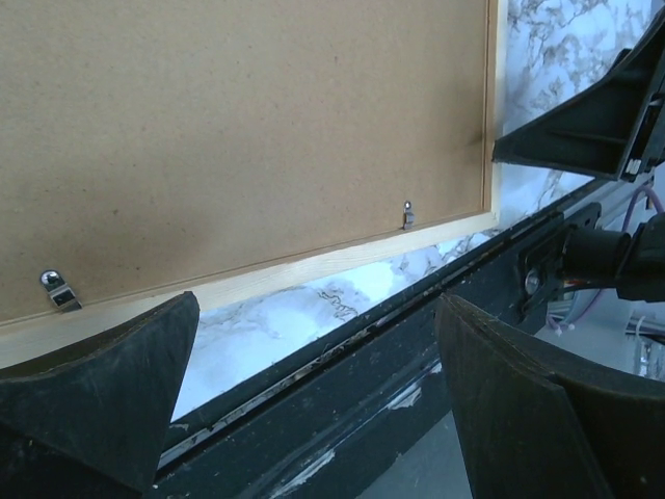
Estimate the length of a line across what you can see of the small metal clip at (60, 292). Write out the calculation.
Actual span ≈ 2.0 cm
Edge pixels: (46, 271), (72, 310)
Apparent span = √((72 − 46)² + (310 − 271)²) = 47 px
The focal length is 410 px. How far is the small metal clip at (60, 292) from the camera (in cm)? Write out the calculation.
Distance from the camera = focal length × actual span / apparent span = 410 × 2.0 / 47 = 17.4 cm
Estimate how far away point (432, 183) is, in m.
0.319
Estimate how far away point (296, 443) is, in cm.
28.1
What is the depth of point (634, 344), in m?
0.757
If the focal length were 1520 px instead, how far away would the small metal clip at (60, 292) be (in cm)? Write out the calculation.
Distance from the camera = focal length × actual span / apparent span = 1520 × 2.0 / 47 = 64.7 cm
